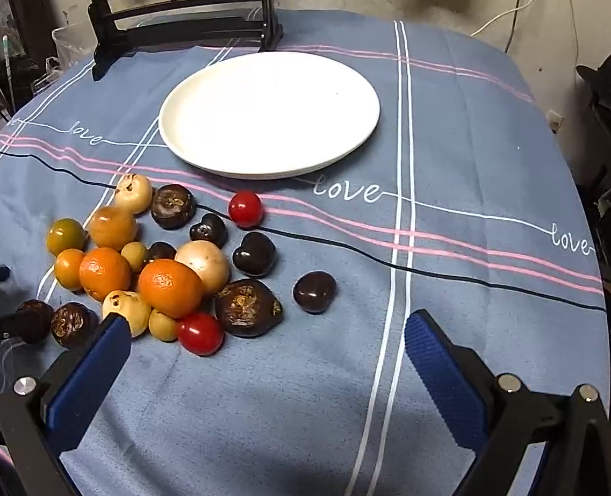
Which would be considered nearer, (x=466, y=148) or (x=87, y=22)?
(x=466, y=148)

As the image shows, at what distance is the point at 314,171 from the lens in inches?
12.93

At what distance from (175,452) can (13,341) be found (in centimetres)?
19.0

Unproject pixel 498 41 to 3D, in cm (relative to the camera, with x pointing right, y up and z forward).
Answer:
(68.9, 67.5, 82.1)

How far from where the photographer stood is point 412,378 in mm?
212

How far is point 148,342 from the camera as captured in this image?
0.229 m

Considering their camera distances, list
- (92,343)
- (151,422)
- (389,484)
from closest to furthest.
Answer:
(92,343) → (389,484) → (151,422)

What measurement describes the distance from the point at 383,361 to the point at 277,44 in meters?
0.516

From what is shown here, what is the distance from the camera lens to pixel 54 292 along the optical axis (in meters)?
0.244

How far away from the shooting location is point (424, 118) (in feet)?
1.180

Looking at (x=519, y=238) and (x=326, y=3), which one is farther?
(x=326, y=3)

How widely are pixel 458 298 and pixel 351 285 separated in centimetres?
8.8

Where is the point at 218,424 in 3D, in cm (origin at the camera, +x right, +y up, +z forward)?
(-5.5, -12.2, 19.7)

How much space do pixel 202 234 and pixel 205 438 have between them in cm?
16.3

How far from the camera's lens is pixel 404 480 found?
17.1cm

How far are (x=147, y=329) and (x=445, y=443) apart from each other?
0.237 meters

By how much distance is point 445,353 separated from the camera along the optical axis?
8.9cm

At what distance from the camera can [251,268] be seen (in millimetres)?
251

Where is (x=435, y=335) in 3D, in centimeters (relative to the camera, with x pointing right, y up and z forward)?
(4.2, -2.8, 9.8)

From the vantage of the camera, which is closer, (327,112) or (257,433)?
(257,433)

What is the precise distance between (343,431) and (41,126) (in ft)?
1.936

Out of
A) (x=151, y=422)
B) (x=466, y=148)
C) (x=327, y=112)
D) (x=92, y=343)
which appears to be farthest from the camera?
(x=327, y=112)

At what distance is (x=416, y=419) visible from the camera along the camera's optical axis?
19.5cm
